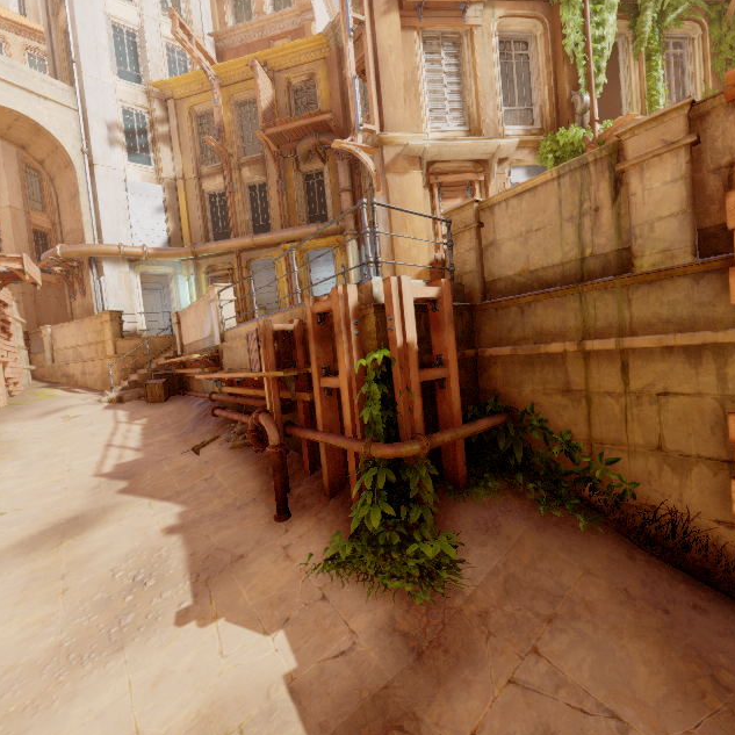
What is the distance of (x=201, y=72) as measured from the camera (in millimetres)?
17455

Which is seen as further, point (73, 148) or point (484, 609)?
point (73, 148)

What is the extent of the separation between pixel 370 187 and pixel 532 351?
13776 mm

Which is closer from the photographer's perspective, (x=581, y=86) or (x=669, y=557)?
(x=669, y=557)

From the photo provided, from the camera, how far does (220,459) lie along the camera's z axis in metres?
6.97

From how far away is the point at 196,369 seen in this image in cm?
1009

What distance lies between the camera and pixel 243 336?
8.24 m

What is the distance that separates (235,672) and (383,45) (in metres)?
13.0

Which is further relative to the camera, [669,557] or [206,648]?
[669,557]

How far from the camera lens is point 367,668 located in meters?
3.02

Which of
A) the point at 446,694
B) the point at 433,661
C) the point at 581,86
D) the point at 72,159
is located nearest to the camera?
the point at 446,694

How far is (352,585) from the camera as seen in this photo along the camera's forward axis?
3783 mm

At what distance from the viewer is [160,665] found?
10.5ft

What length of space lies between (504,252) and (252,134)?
58.7 ft

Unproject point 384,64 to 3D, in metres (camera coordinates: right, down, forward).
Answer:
(0.46, -8.00, 9.81)

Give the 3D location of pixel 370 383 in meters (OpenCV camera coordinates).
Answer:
(0.04, 0.18, 4.25)

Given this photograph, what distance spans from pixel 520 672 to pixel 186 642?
2900 mm

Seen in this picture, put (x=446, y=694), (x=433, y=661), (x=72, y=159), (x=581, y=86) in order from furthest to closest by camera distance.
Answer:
(x=72, y=159) → (x=581, y=86) → (x=433, y=661) → (x=446, y=694)

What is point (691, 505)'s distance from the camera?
3746mm

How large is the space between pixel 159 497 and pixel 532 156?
40.6 feet

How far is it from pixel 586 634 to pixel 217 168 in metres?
21.6

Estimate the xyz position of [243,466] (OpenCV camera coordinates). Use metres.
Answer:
(-2.19, 1.74, 6.56)

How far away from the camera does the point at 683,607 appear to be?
10.8ft
